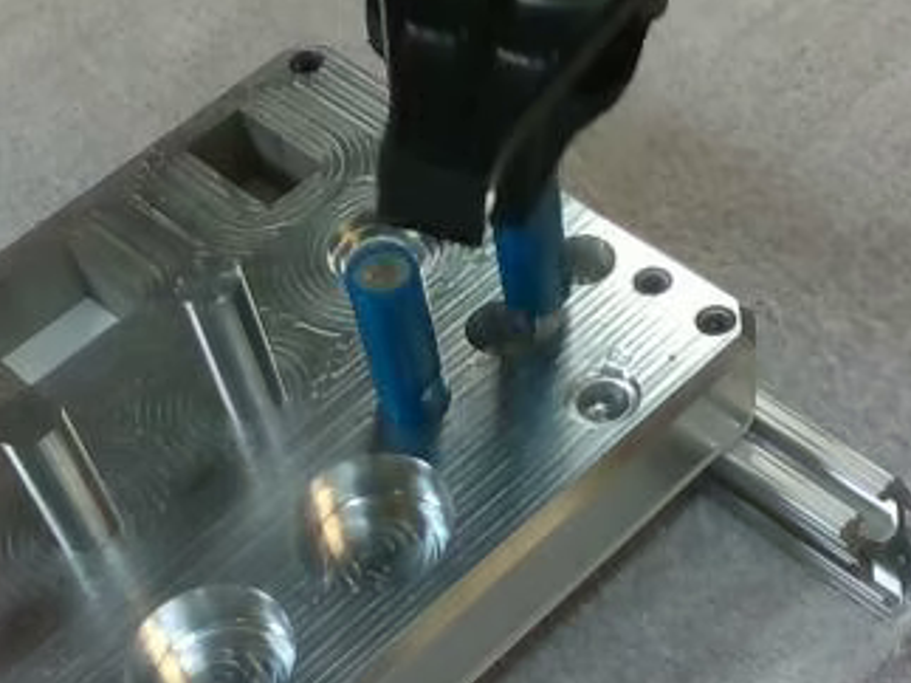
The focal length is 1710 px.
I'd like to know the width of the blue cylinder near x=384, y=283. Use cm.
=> 1.7 cm or so.
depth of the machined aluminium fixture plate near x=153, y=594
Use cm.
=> 40.0 cm.
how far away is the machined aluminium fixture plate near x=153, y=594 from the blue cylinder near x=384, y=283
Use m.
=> Approximately 0.090 m.
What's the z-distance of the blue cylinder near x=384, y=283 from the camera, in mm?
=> Maybe 386 mm.
